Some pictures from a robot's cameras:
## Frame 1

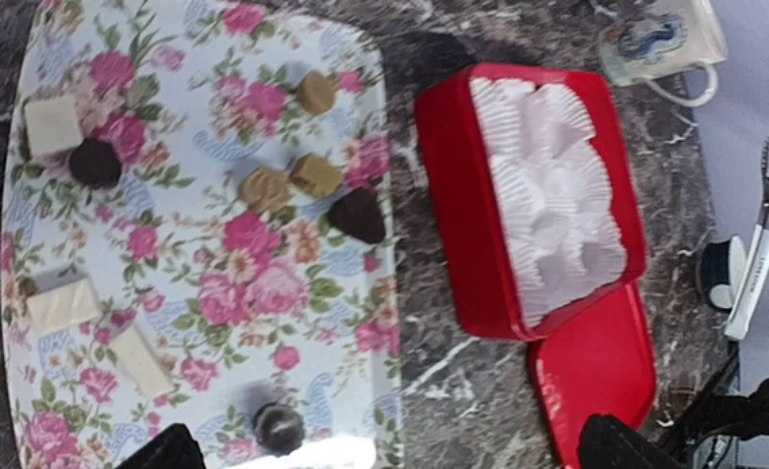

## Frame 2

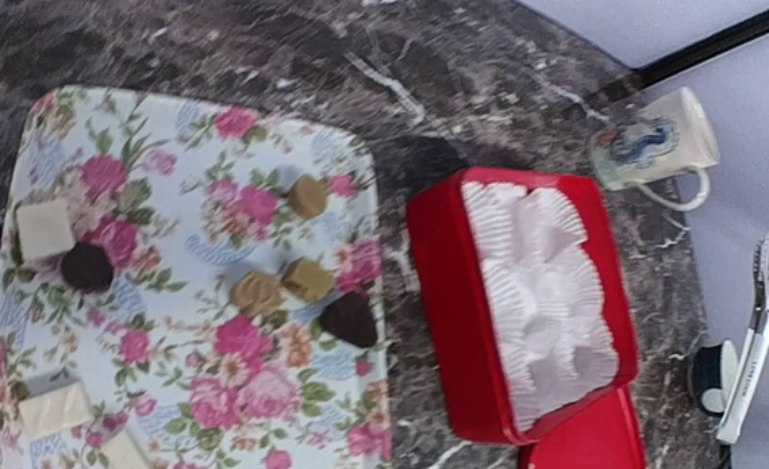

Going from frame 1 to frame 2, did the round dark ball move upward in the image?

No.

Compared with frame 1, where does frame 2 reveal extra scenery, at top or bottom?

Top.

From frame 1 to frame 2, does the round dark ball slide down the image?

Yes.

